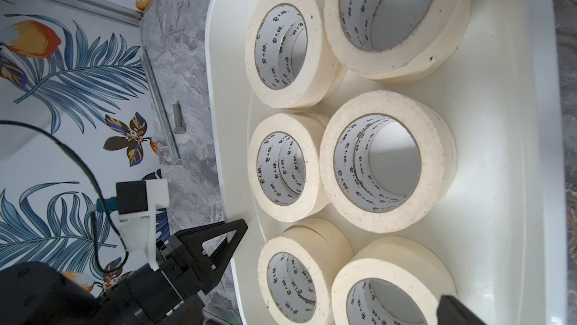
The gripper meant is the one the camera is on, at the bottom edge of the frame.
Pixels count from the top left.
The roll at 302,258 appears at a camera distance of 278 mm.
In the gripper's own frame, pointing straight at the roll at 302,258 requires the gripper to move down.
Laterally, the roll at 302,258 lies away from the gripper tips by 26 mm left.
